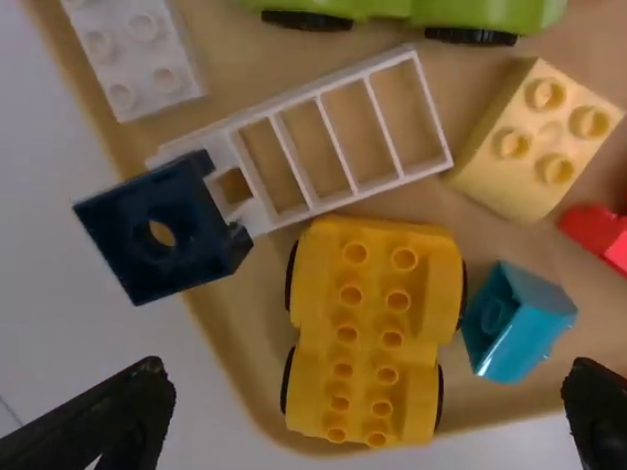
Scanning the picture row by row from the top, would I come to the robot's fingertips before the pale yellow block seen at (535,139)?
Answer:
No
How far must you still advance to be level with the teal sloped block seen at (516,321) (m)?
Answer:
0.047m
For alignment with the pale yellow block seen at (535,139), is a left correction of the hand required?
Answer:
No
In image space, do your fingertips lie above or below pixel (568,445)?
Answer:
Above
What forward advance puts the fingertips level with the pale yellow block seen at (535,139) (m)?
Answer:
0.058m
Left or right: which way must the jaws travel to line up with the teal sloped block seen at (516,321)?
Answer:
Right
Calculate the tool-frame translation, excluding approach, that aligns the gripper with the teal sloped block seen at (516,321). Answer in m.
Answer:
Right 0.052m, down 0.021m
